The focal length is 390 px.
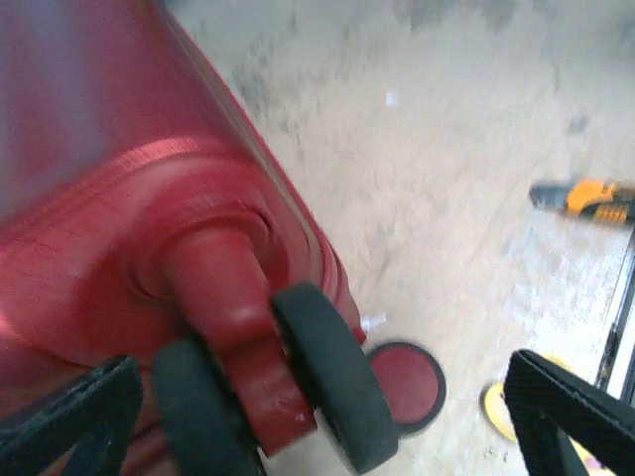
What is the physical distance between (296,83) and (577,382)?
1.494 ft

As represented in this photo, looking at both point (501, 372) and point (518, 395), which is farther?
point (501, 372)

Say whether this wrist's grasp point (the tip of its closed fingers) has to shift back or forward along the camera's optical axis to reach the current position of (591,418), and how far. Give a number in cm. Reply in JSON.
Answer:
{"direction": "back", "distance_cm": 3.1}

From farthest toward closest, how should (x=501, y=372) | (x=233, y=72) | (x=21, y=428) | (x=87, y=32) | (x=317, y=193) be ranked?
(x=233, y=72) → (x=317, y=193) → (x=501, y=372) → (x=87, y=32) → (x=21, y=428)

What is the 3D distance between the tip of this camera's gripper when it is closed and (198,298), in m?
0.037

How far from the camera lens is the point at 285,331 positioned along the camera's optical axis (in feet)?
0.329

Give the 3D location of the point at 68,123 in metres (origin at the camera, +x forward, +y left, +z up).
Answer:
(0.117, 0.076, 0.035)

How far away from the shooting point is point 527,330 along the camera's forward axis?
10.93 inches

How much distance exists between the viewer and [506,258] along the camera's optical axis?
0.305m

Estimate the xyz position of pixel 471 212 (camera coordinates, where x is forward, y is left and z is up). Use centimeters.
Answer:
(33.1, -13.0, 2.2)

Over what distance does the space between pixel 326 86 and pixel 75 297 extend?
0.402 meters

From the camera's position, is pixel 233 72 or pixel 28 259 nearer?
pixel 28 259

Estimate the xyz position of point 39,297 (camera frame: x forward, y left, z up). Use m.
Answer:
(0.100, 0.073, -0.015)

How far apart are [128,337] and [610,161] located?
1.220ft

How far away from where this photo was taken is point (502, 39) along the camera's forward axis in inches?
16.13

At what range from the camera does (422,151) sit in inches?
14.69

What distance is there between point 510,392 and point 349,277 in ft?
0.795

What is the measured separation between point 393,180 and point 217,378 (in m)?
0.300

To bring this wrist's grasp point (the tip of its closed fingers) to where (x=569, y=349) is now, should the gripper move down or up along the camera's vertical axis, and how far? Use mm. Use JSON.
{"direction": "down", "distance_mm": 44}

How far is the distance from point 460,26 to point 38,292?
48.2 cm

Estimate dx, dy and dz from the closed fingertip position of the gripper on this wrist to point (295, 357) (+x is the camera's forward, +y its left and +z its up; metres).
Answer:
(0.004, 0.007, 0.002)

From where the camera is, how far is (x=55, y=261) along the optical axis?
101mm

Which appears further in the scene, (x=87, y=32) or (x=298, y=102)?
(x=298, y=102)

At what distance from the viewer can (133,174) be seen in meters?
0.103

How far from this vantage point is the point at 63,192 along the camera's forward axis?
0.331 ft

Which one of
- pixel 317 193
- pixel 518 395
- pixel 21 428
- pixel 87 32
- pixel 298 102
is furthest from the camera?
pixel 298 102

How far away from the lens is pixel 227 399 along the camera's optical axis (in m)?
0.095
